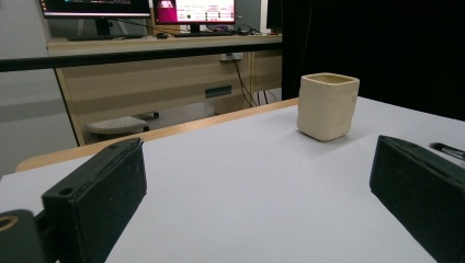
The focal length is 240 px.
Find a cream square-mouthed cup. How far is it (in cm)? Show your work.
Location: (328, 104)
Opposite edges: (298, 103), (354, 110)
Size in pixels = sqrt((354 - 298)^2 + (110 - 103)^2) = 56 px
Physical size: about 9.8 cm
Distance from the camera = focal length * physical size / size in pixels = 240 * 9.8 / 56 = 42.0 cm
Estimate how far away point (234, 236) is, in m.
0.243
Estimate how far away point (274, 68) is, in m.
1.906
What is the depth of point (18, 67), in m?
0.849
